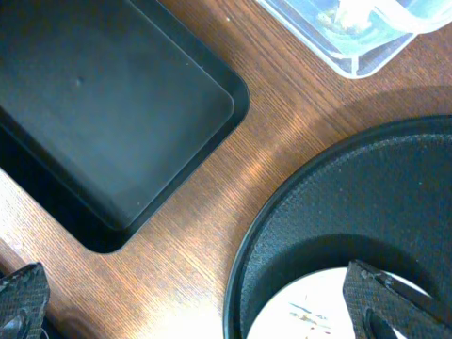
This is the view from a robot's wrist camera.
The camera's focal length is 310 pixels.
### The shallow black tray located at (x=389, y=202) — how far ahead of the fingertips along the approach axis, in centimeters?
16.0 centimeters

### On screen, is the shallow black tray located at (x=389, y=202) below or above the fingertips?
above

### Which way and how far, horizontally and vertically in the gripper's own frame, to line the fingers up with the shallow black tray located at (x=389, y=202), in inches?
right by 6.7 inches; down by 2.9 inches

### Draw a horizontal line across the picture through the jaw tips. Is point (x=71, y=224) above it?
yes

